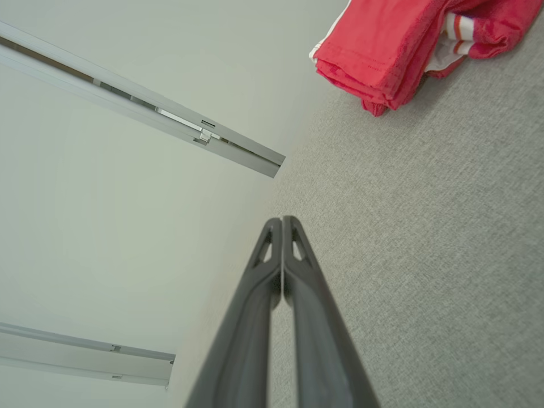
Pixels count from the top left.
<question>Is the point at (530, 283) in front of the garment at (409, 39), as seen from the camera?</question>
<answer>yes</answer>
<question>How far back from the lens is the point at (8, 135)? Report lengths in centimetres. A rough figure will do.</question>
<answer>66 centimetres</answer>
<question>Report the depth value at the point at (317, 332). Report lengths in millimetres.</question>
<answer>61 millimetres</answer>
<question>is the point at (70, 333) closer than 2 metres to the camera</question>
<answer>yes</answer>
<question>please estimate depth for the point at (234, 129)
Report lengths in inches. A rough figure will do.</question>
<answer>29 inches</answer>
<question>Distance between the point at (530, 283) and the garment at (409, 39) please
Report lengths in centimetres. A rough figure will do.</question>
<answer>15 centimetres</answer>
